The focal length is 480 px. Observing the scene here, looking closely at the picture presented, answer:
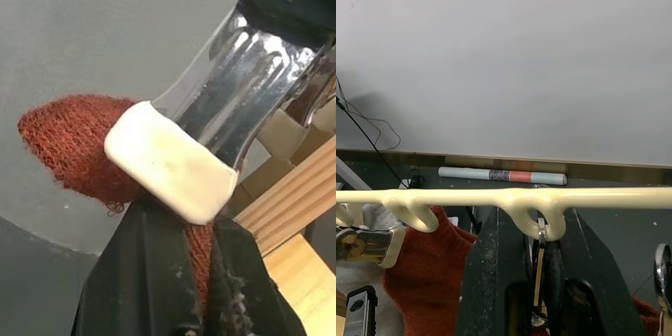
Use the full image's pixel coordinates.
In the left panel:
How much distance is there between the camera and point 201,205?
0.233ft

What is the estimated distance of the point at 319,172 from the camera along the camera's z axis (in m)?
0.315

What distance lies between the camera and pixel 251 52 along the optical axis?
0.249 feet

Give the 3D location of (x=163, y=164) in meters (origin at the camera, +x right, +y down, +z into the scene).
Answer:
(-0.001, 0.000, 0.071)

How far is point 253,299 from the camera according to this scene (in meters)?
0.067

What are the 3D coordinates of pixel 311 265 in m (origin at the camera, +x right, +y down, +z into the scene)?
(0.132, 0.090, 0.446)

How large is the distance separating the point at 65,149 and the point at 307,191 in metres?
0.270

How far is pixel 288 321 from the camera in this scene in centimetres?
6.7

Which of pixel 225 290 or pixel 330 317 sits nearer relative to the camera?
pixel 225 290

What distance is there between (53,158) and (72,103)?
10 millimetres

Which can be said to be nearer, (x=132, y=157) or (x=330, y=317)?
(x=132, y=157)

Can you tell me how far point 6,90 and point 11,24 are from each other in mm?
125

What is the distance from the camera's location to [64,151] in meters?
0.076

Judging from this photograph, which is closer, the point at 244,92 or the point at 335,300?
the point at 244,92

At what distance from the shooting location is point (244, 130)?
0.075m

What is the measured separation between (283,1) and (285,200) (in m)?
0.273

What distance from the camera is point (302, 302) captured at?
0.398 m
